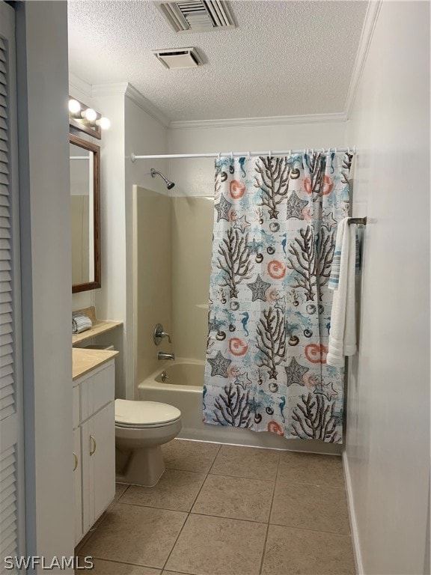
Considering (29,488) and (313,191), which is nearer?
(29,488)

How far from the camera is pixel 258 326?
314 cm

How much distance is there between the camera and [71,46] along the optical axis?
2.51 m

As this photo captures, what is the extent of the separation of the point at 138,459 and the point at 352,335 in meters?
1.46

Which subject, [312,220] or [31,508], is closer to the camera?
[31,508]

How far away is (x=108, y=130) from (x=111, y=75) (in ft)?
1.22

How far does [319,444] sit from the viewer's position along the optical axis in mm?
3215

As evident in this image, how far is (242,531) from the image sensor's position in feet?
7.64

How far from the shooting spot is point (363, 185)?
2336 millimetres

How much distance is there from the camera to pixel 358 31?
2.26 metres

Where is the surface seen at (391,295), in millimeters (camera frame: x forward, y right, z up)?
(1433, 548, -24)

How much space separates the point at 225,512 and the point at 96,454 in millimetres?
806

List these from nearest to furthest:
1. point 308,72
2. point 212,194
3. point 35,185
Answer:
point 35,185 → point 308,72 → point 212,194

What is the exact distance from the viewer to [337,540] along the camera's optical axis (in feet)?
7.43

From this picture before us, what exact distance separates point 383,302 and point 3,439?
4.13 feet

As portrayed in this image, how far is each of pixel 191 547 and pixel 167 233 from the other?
255 centimetres

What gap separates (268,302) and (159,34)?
1.72 metres

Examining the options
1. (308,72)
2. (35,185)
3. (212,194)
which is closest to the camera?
(35,185)

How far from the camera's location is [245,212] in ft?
10.2

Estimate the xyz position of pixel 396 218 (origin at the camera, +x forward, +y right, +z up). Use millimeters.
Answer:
(1395, 547, 207)

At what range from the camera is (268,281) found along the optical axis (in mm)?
3107

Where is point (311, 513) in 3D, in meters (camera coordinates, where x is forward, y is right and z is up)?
(2.48, 0.52, -1.22)

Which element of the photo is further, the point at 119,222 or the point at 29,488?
the point at 119,222
